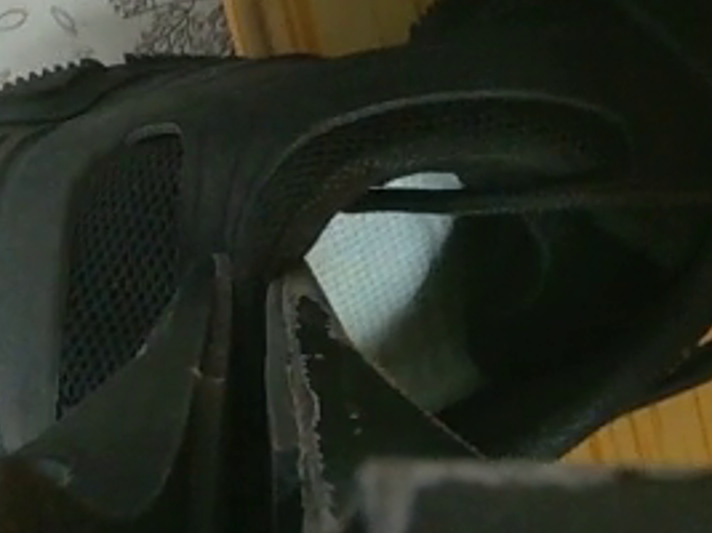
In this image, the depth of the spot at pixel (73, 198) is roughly 14.9 cm.
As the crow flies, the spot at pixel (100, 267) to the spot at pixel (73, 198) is 1.1 cm.
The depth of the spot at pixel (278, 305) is 11.8 cm.
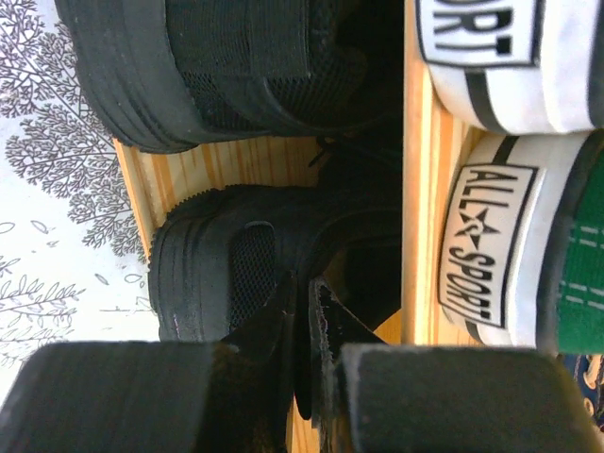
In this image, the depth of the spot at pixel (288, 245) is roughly 13.6 cm.
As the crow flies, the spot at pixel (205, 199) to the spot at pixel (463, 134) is 12.6 cm.
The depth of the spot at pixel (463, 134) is 8.6 cm.
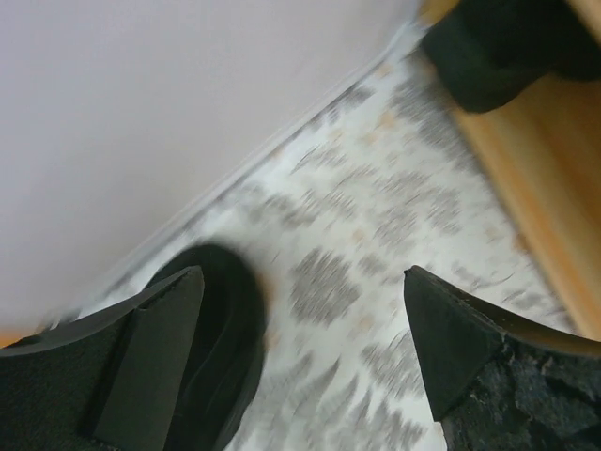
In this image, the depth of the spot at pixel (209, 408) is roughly 22.9 cm.
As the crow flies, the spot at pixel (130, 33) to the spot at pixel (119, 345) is 12.0 cm.
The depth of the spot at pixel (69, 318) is 28.4 cm.
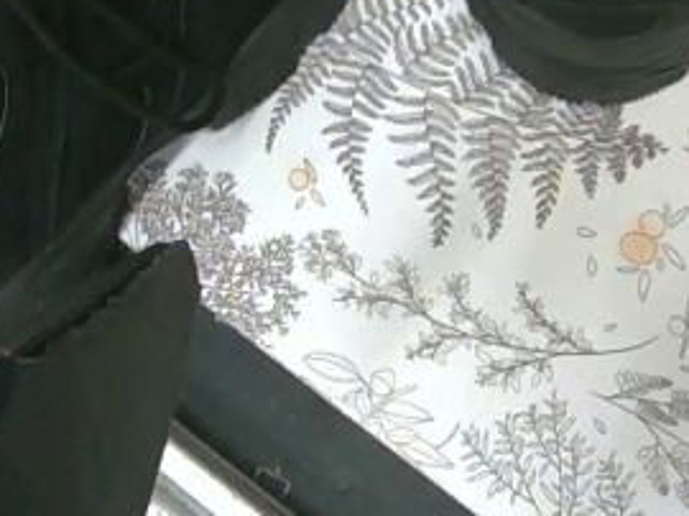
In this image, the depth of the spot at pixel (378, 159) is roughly 36.5 cm.
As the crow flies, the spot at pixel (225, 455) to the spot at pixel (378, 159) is 11.9 cm.
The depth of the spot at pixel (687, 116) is 34.6 cm.
